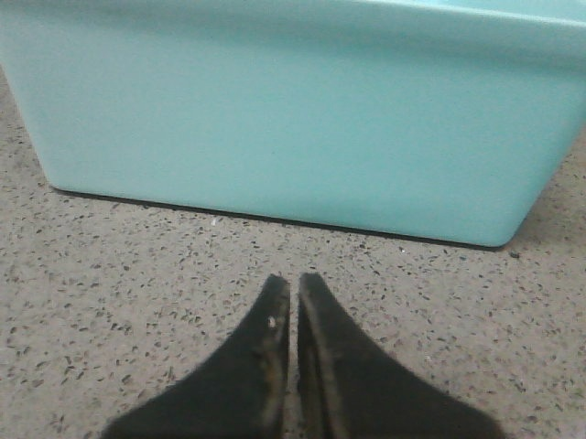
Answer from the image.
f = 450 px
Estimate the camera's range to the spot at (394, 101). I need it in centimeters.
Somewhere near 16.7 centimeters.
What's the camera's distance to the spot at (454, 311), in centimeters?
Somewhere near 18.4 centimeters.
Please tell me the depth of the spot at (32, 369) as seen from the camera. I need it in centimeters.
Around 14.8 centimeters.
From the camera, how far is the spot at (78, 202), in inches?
Maybe 8.5 inches.
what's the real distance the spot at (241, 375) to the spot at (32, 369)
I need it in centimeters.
Roughly 11.5 centimeters.
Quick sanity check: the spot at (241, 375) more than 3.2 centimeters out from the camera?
Yes.
